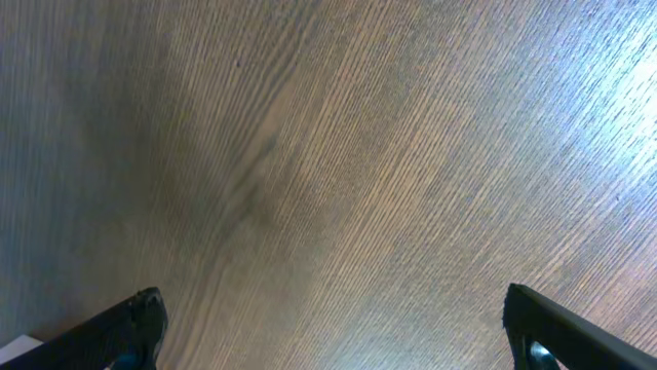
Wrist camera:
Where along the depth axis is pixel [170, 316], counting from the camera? 27.6 cm
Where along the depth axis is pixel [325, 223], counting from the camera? 22.0 cm
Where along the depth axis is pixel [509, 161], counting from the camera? 18.5 cm
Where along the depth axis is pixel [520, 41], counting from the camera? 16.7 cm
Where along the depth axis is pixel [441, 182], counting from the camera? 19.6 cm
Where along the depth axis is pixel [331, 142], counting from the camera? 20.4 cm
